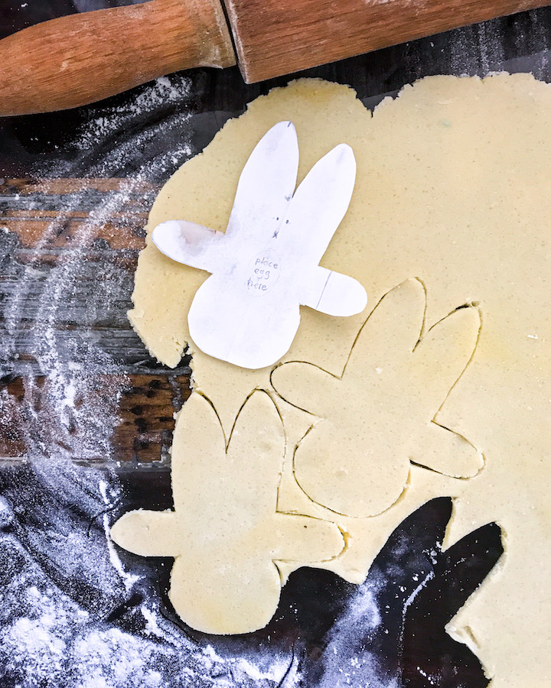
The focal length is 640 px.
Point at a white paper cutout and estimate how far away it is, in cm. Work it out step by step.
Position in the image: (267, 254)
Edges: (221, 358), (340, 144)
Apparent size = sqrt((340 - 221)^2 + (358 - 144)^2) = 245 px
Real size: about 10.5 cm
Distance = focal length * real size / apparent size = 640 * 10.5 / 245 = 27.4 cm
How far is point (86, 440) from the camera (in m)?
0.289
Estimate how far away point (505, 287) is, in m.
0.272
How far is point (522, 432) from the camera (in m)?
0.272
